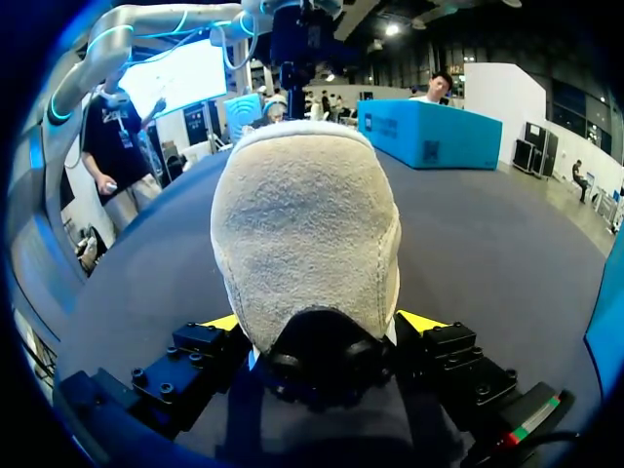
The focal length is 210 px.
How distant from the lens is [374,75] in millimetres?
4869

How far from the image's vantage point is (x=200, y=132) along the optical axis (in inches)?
141.88

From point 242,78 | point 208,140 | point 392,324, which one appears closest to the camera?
point 392,324

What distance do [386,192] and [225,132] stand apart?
4.791 metres

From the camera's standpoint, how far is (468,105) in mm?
3998

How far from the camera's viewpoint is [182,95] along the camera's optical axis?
3.654 feet

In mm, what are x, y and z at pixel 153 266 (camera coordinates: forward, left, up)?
(187, 214, -34)

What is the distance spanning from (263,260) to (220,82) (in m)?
2.035

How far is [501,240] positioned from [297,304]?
0.246 meters

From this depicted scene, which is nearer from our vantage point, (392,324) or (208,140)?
(392,324)

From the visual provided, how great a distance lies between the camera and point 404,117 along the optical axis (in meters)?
0.347

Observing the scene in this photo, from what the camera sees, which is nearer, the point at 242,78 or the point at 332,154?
the point at 332,154

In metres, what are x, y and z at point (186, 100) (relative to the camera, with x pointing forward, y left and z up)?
(1.165, 1.207, 1.207)

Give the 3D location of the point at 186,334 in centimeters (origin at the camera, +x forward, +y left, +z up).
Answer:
(6.5, 5.8, -4.0)

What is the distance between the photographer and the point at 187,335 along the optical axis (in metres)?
0.064

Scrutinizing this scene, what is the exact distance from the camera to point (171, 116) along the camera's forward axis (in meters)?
2.825

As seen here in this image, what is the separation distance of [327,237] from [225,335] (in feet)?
0.209

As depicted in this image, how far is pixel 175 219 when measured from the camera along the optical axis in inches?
11.12

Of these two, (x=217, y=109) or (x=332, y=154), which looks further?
(x=217, y=109)

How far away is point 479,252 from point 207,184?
51.4 centimetres

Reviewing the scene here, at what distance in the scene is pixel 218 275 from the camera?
17.4cm

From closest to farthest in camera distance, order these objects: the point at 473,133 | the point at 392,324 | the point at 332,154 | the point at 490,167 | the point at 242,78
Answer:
the point at 332,154 → the point at 392,324 → the point at 473,133 → the point at 490,167 → the point at 242,78

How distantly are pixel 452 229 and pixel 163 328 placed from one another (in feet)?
1.012
